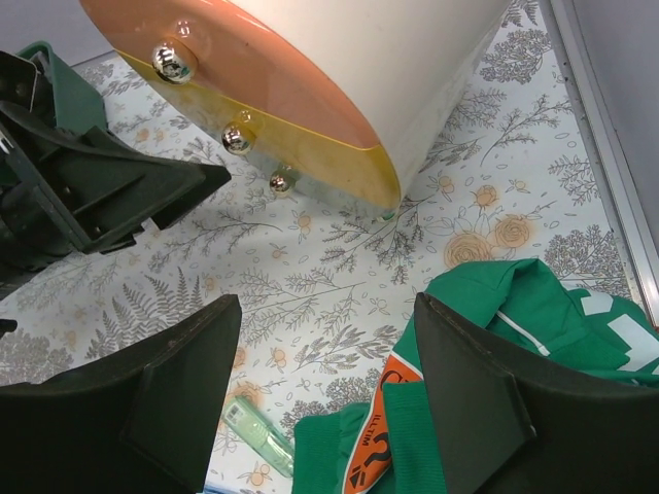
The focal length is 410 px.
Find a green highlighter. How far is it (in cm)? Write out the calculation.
Position in the image: (241, 416)
Edges: (252, 447), (273, 426)
Size in the image = sqrt((273 - 252)^2 + (447 - 426)^2) = 30 px
True size ≈ 2.5 cm
Distance = focal length * true size / size in the image = 410 * 2.5 / 30 = 34.2 cm
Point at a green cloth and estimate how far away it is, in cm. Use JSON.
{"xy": [595, 333], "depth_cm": 26.5}
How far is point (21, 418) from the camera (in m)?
0.047
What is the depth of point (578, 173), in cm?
33.7
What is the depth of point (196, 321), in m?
0.110
